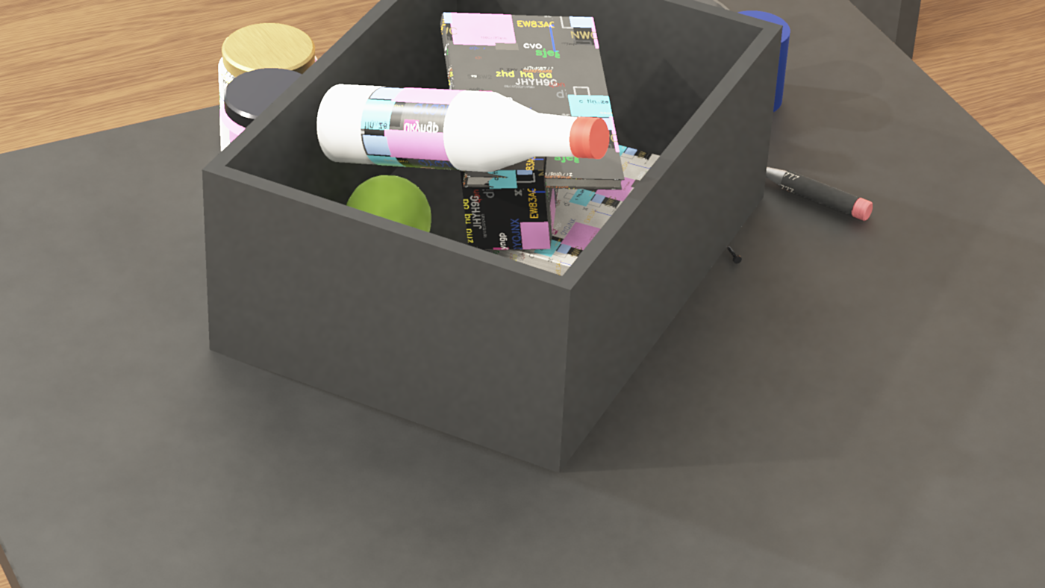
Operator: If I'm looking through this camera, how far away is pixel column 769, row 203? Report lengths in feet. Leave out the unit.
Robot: 7.5
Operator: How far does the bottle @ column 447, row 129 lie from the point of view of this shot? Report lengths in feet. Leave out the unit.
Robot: 6.6
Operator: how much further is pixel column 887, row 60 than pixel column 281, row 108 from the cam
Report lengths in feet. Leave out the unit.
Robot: 1.3
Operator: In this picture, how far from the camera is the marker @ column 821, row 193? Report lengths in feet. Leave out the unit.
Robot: 7.4
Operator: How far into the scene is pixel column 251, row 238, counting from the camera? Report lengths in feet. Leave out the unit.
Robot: 6.6
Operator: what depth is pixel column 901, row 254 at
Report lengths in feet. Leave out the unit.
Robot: 7.3
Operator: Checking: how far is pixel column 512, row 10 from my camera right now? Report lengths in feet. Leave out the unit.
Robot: 7.5
